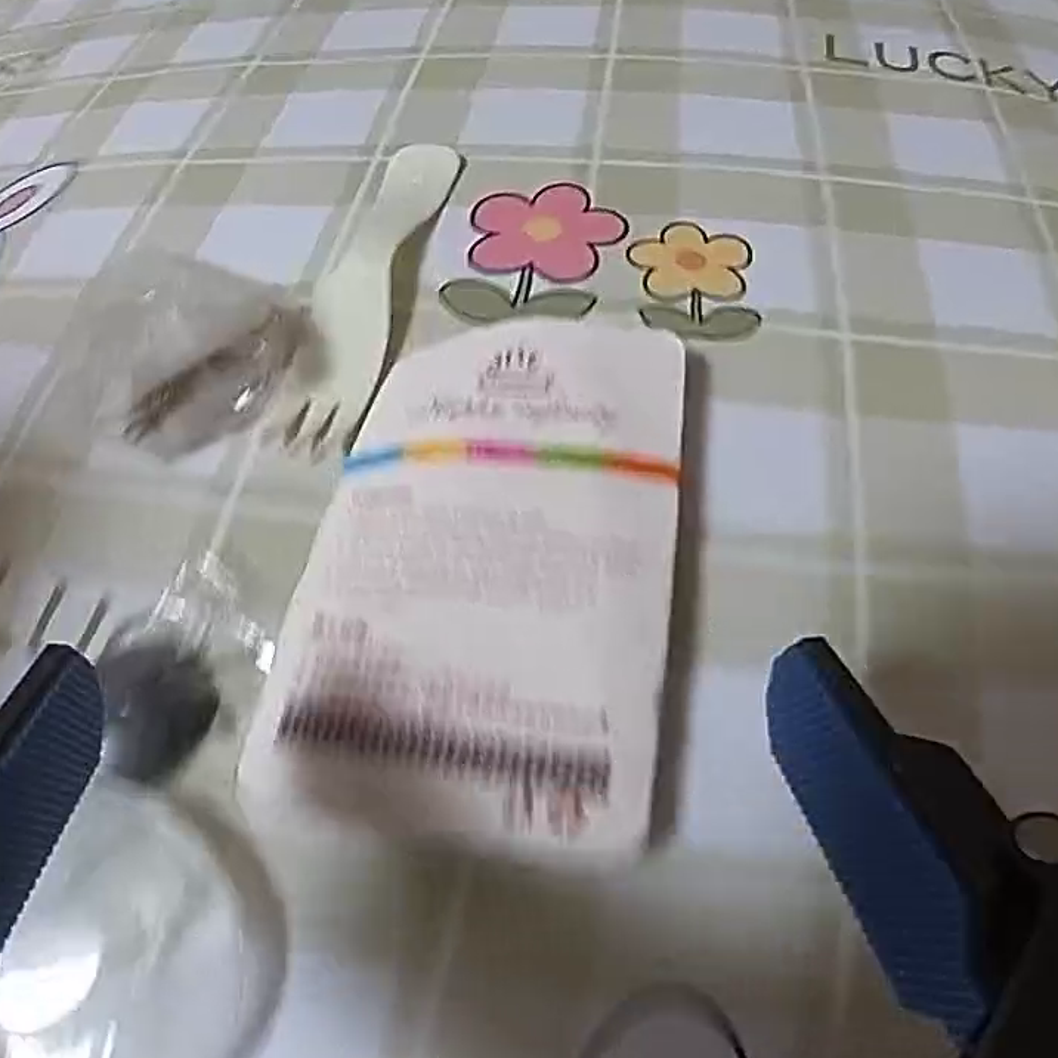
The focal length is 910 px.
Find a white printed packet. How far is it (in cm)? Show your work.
Location: (500, 588)
Edges: (305, 568), (673, 600)
Size in pixels = √((673 - 305)² + (600 - 568)²) = 369 px
Actual size ≈ 6.8 cm
Depth = focal length · actual size / size in pixels = 910 · 6.8 / 369 = 16.8 cm
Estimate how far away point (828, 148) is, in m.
0.240
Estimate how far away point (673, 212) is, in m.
0.231
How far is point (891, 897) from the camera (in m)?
0.072
